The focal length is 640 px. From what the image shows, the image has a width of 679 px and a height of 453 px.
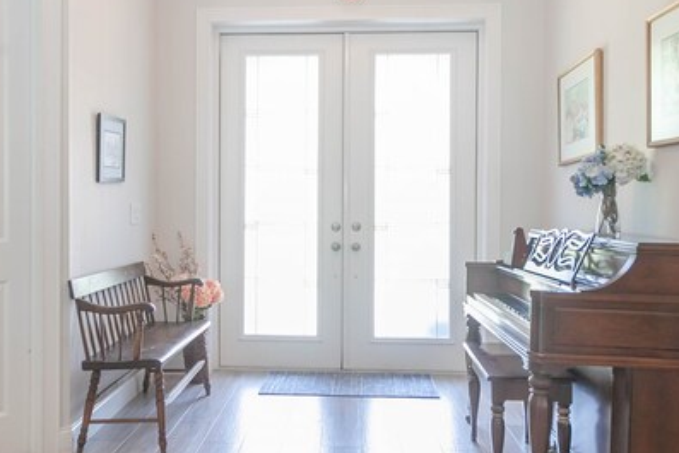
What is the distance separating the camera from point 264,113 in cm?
428

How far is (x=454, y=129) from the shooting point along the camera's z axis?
168 inches

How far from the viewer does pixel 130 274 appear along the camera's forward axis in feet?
11.4

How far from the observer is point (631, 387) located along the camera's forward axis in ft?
7.30

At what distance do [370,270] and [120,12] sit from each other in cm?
224

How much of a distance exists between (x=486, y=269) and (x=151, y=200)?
2.10 metres

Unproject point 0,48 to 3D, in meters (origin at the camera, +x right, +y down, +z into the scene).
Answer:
(-1.44, -0.76, 2.57)

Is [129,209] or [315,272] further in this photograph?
[315,272]

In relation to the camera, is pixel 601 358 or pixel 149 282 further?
pixel 149 282

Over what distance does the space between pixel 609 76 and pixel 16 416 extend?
310 cm

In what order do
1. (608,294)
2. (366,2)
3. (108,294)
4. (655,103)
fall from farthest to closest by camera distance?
(366,2) → (108,294) → (655,103) → (608,294)

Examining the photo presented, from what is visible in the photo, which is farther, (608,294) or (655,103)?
(655,103)

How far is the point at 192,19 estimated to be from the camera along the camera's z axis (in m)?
4.08

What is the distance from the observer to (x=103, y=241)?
10.6 feet

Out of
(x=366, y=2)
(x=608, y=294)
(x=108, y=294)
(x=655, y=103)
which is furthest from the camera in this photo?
(x=366, y=2)

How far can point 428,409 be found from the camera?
143 inches

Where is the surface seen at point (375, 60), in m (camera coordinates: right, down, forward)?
(0.23, -1.11, 4.26)

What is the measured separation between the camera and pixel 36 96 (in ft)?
8.61

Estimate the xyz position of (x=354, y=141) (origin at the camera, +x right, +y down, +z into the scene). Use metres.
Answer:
(0.09, -0.57, 4.26)

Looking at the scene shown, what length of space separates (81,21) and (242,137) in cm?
155

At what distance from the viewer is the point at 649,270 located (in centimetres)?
220

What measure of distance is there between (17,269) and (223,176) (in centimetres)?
182

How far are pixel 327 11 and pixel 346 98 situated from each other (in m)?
0.57
